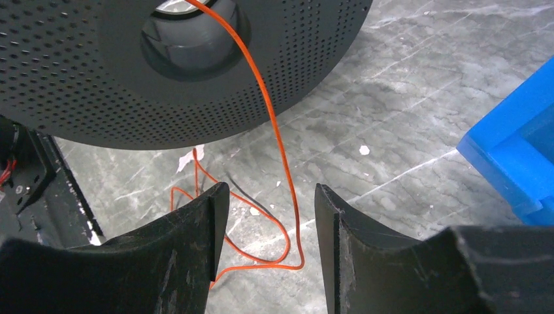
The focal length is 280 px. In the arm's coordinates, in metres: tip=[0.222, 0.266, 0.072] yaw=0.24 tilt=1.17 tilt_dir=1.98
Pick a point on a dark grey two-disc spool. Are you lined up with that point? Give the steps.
Dark grey two-disc spool: pixel (125, 75)
Where the gripper would land if it went straight down: (308, 203)
Gap right in the picture ≈ -0.051 m
Gap up in the picture ≈ 0.049 m
Picture right, in the arm's axes = (cos(yaw), sin(yaw)) = (cos(0.24), sin(0.24)) = (0.971, 0.238)
Picture up, in the arm's axes = (-sin(yaw), cos(yaw)) = (-0.238, 0.971)
Move = gap right * picture right + gap up * picture up = -0.051 * (0.971, 0.238) + 0.049 * (-0.238, 0.971) = (-0.061, 0.035) m
Target = tip + move = (0.222, 0.266) + (-0.061, 0.035) = (0.161, 0.301) m
Length of the move = sqrt((-0.061)^2 + 0.035^2) = 0.070 m
Lined up (within 0.02 m)? 0.070 >= 0.02, so no
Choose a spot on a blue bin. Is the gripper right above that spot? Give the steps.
Blue bin: pixel (506, 145)
Where the gripper would land if it went straight down: (308, 203)
Gap right in the picture ≈ 0.108 m
Gap up in the picture ≈ 0.016 m
Picture right, in the arm's axes = (cos(yaw), sin(yaw)) = (cos(0.24), sin(0.24)) = (0.971, 0.238)
Picture up, in the arm's axes = (-sin(yaw), cos(yaw)) = (-0.238, 0.971)
Move = gap right * picture right + gap up * picture up = 0.108 * (0.971, 0.238) + 0.016 * (-0.238, 0.971) = (0.101, 0.041) m
Target = tip + move = (0.222, 0.266) + (0.101, 0.041) = (0.323, 0.307) m
Length of the move = sqrt(0.101^2 + 0.041^2) = 0.109 m
Lined up (within 0.02 m)? 0.109 >= 0.02, so no
